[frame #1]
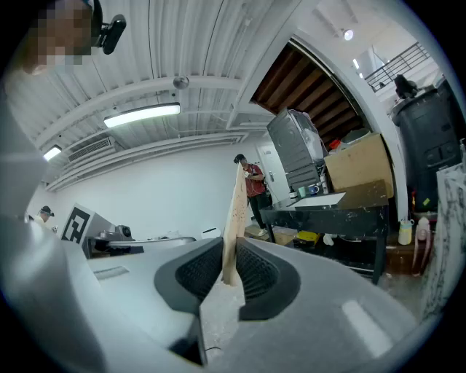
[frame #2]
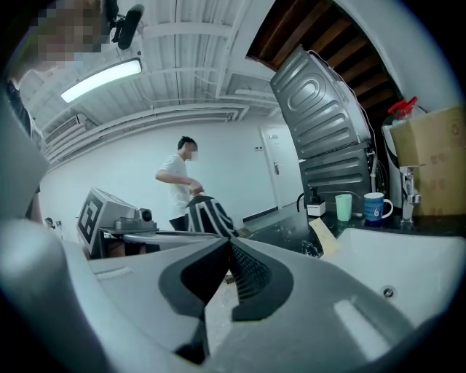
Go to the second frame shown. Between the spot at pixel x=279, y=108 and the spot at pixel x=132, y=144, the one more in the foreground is the spot at pixel x=132, y=144.
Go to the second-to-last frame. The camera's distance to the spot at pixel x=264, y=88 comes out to one hundred fifty-six centimetres.
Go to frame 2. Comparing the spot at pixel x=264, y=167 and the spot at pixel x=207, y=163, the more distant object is the spot at pixel x=264, y=167.
